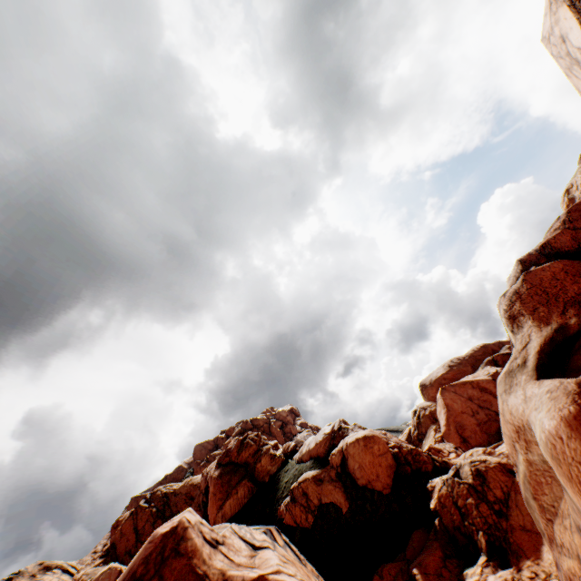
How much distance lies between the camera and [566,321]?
8.91m

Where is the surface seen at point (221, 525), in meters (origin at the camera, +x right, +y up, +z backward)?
(-3.89, -13.15, -16.28)

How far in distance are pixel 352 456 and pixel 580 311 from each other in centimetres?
2558

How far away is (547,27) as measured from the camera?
7.03 metres

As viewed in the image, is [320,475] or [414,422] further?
[414,422]

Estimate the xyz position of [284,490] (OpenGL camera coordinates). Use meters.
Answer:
(-0.71, -23.97, -34.78)

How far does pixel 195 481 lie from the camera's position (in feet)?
179

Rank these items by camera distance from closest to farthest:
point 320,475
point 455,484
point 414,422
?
point 455,484
point 320,475
point 414,422

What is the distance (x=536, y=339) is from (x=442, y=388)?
5342 cm

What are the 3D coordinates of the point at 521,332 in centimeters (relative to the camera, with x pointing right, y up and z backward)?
(792, -145, -996)

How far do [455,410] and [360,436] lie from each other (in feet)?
103

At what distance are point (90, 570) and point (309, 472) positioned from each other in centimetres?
2708

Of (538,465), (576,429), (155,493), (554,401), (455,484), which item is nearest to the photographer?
(576,429)

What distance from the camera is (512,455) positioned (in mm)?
8477

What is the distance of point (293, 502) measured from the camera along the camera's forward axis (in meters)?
30.1

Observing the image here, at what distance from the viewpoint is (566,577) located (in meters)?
6.64

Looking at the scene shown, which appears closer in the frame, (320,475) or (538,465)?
(538,465)

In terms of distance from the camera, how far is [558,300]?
9781mm

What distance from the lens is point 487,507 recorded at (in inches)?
749

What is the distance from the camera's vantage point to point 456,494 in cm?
2086

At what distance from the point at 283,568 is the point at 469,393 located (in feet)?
183

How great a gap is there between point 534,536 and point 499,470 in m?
4.10

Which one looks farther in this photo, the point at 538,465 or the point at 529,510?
the point at 529,510
